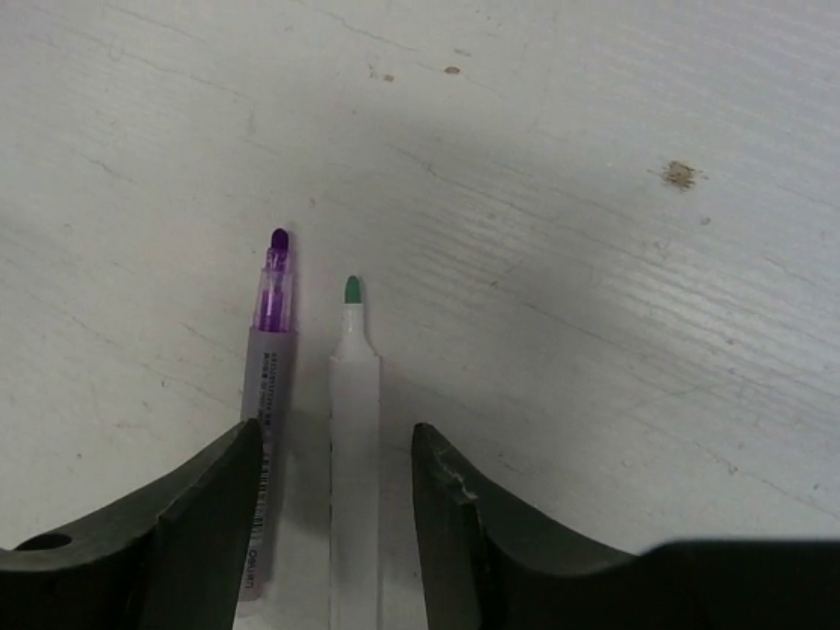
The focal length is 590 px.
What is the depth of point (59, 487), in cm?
19.0
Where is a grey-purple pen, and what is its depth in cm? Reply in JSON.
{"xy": [271, 351], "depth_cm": 15.1}
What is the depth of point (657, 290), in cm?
13.1
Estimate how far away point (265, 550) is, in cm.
16.6
